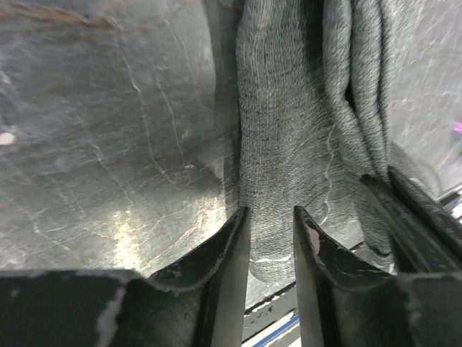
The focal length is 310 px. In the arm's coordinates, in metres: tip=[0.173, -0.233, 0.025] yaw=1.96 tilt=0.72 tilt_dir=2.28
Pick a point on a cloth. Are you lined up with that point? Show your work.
Cloth: pixel (315, 71)
Spot straight below the gripper: (258, 203)
Offset right in the picture ≈ 0.035 m
Offset up in the picture ≈ 0.058 m
Picture right, in the arm's axes = (cos(yaw), sin(yaw)) = (cos(1.96), sin(1.96)) = (-0.379, 0.925)
Picture up, in the arm's axes = (-sin(yaw), cos(yaw)) = (-0.925, -0.379)
Move = offset right × picture right + offset up × picture up = 0.035 × (-0.379, 0.925) + 0.058 × (-0.925, -0.379) = (-0.067, 0.010) m
New position = tip + move = (0.173, -0.233) + (-0.067, 0.010) = (0.106, -0.223) m
Distance to move = √((-0.067)² + 0.010²) = 0.068 m
Lined up (within 0.02 m)? 0.068 ≥ 0.02, so no
